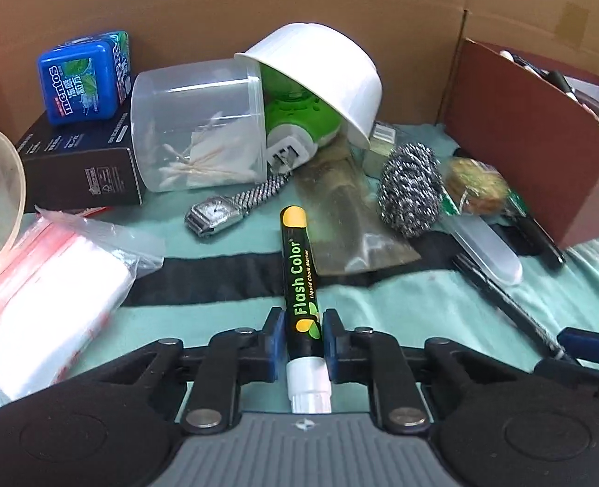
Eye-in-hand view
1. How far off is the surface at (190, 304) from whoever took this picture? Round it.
Depth: 0.17 m.
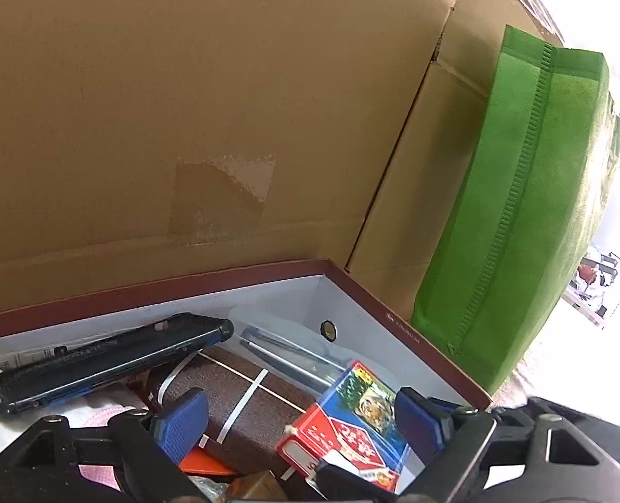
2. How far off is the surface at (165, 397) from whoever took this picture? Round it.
Depth: 0.18 m.
